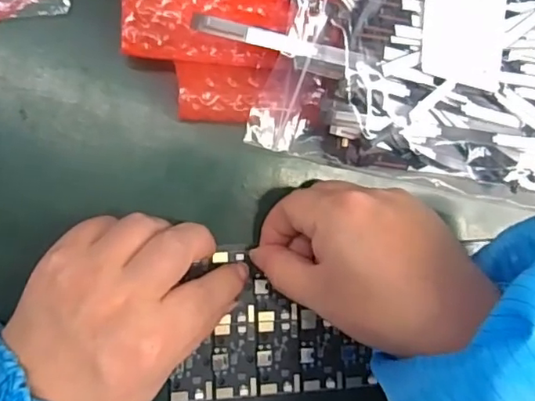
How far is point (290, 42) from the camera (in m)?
0.240
